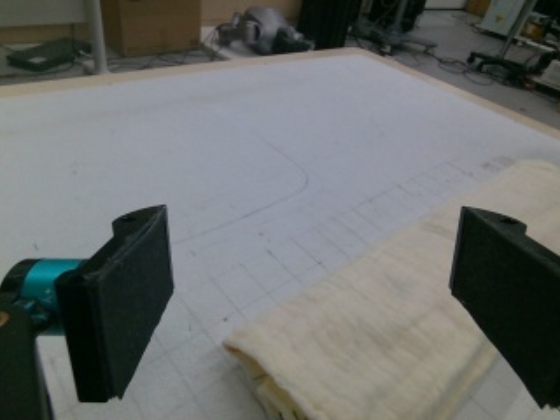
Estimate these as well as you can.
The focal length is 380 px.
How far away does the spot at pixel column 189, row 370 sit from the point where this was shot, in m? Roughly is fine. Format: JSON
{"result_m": 0.16}
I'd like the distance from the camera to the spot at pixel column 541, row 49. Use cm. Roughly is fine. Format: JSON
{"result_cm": 339}
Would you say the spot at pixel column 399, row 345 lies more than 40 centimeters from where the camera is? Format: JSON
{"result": false}
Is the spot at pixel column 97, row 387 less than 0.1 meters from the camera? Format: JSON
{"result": true}
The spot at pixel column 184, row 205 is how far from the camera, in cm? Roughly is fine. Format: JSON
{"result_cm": 25}
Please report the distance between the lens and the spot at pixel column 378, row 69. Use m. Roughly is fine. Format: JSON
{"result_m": 0.56}
